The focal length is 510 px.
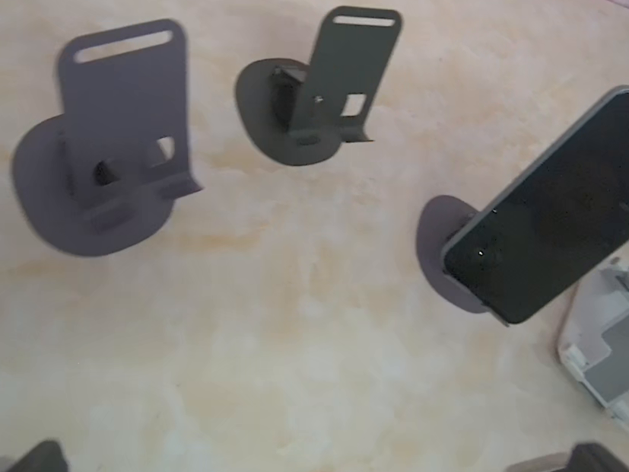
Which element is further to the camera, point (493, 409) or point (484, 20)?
point (484, 20)

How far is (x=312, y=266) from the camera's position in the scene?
33.3 centimetres

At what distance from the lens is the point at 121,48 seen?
0.204 metres

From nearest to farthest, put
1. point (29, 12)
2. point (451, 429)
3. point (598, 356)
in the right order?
point (29, 12) < point (451, 429) < point (598, 356)

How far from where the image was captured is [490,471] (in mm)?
344

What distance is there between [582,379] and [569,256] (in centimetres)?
12.0

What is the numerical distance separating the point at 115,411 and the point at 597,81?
1.915ft

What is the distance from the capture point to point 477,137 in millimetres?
449

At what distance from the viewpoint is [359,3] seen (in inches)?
17.14

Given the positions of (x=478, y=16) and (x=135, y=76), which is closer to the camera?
(x=135, y=76)

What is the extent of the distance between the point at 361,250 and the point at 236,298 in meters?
0.096

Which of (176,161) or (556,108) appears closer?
(176,161)

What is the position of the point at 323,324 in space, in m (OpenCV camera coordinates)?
(0.005, 0.050, 0.323)

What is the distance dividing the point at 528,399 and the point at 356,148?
0.683ft

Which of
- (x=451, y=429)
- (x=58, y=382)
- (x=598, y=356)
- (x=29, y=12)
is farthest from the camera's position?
(x=598, y=356)

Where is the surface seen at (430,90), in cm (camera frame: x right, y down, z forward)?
(10.1, -12.1, 44.1)

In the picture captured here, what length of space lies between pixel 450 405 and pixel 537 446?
0.245 feet

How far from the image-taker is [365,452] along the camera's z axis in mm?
310

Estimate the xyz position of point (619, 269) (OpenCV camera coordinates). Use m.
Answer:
(0.258, 0.025, 0.438)

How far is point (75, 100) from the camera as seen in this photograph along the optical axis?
200mm

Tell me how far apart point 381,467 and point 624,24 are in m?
0.642

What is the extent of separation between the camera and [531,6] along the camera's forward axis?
56.8cm

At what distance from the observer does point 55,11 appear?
308 mm
